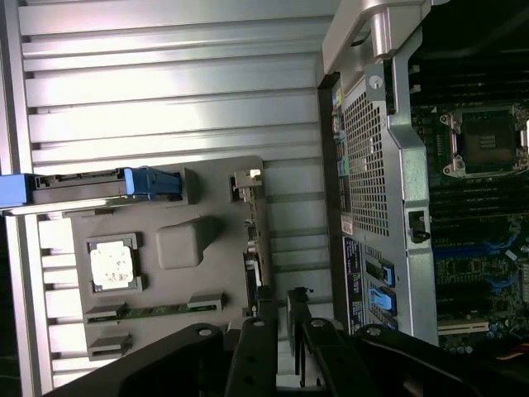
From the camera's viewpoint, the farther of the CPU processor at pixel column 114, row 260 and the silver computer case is the CPU processor.
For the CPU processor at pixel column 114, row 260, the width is 4.9 cm.
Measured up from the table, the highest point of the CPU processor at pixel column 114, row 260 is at 2.4 cm.
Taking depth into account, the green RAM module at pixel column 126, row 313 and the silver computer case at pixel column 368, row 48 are 36.3 cm apart.
